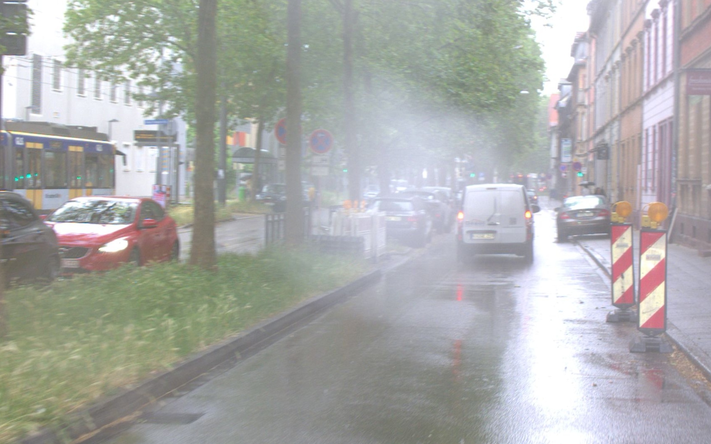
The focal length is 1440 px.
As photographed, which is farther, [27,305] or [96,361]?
[27,305]

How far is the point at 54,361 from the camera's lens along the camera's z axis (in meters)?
9.99

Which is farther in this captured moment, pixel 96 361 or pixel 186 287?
pixel 186 287

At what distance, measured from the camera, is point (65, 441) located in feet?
28.0

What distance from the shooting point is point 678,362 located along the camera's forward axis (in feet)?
47.0

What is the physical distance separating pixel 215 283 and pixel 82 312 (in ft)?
11.7

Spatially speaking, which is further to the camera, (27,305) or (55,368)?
(27,305)

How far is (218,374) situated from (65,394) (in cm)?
357

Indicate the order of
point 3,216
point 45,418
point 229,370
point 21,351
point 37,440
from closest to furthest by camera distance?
point 37,440
point 45,418
point 21,351
point 3,216
point 229,370

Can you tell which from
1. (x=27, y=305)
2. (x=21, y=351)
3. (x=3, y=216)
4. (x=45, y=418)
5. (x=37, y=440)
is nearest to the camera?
(x=37, y=440)

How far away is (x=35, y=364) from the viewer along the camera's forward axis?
969 cm

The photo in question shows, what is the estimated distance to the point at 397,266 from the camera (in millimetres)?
31253

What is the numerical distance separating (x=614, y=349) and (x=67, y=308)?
573 centimetres

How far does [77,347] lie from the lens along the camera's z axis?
1051 centimetres

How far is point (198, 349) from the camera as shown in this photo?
12.6 meters

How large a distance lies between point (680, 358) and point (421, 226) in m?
24.5

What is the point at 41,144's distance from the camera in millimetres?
44876

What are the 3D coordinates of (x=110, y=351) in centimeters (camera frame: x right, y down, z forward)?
(-176, 92, 1033)

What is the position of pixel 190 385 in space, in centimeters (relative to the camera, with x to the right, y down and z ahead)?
(-131, 129, 1139)

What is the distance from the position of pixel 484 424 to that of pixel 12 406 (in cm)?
332

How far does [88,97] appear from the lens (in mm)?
74706

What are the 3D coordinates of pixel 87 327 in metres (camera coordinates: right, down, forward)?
(-2.16, 0.85, 11.58)

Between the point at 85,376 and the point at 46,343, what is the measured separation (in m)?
1.17
